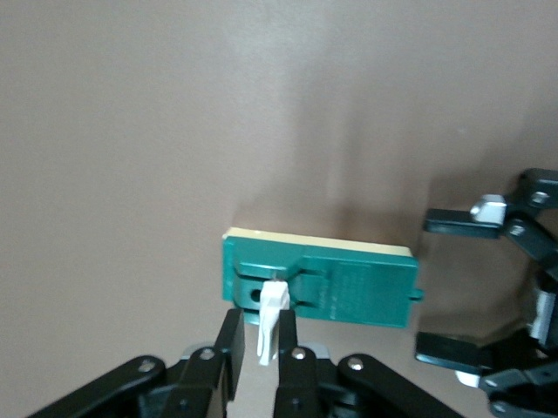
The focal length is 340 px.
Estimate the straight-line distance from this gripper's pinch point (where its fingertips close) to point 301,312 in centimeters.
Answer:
4.5

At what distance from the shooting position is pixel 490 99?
0.182 m

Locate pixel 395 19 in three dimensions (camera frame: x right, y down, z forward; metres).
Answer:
(0.061, -0.102, 0.178)

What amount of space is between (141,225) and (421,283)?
19.5 cm

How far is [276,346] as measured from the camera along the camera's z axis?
0.162 meters

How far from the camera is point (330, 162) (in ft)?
0.672

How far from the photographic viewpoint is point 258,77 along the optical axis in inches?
7.78

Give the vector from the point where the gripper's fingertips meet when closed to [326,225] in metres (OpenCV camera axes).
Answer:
(0.040, -0.050, 0.053)

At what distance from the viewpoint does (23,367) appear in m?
0.304

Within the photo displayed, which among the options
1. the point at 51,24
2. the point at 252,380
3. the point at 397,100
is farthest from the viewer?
the point at 252,380

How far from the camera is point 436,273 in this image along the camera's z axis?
0.215m

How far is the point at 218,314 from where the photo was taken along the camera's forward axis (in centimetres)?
25.1

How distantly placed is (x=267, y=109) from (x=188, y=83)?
5.1 cm

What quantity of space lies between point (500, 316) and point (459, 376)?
0.047 metres

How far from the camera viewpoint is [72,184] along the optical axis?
0.786 ft

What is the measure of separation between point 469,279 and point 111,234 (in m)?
0.248

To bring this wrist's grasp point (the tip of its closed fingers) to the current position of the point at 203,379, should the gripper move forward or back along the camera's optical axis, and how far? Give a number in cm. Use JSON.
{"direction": "back", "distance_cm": 6.1}

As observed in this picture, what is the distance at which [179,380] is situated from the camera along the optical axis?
4.09 inches

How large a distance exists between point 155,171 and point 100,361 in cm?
18.1

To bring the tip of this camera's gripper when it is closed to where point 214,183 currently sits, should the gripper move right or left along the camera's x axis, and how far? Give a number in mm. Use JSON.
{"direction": "left", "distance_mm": 33}

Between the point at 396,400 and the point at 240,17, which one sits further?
the point at 240,17

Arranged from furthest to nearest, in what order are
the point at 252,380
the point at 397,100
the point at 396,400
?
the point at 252,380
the point at 397,100
the point at 396,400

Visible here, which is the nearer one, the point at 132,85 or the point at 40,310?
the point at 132,85

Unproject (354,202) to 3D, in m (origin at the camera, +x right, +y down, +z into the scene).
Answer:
(0.046, -0.005, 0.210)

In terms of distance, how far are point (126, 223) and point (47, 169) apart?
0.069 meters

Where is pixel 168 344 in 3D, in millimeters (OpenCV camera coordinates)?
(-89, 107, 267)

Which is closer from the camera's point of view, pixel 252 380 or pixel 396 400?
pixel 396 400
